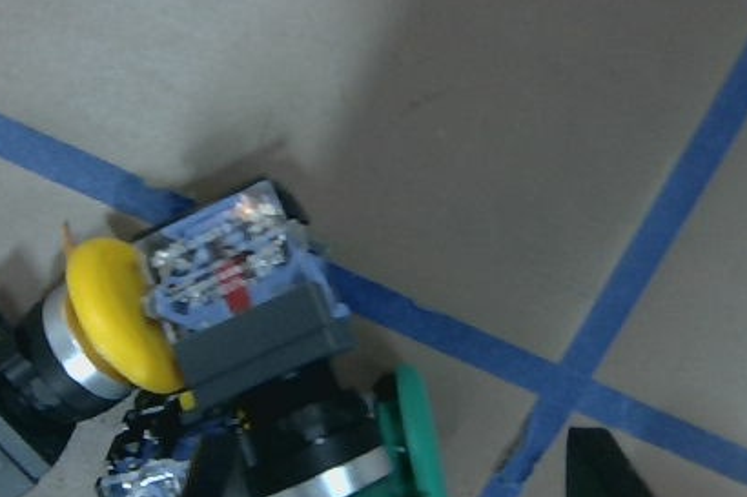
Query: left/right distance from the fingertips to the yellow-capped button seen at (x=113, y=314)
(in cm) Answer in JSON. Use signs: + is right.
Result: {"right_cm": -5.9}
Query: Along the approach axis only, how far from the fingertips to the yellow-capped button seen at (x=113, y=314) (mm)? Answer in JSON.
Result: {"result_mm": 19}
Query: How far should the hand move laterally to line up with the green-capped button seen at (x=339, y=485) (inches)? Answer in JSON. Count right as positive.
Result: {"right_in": -0.4}
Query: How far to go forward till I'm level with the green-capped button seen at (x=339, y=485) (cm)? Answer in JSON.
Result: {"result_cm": 0.9}
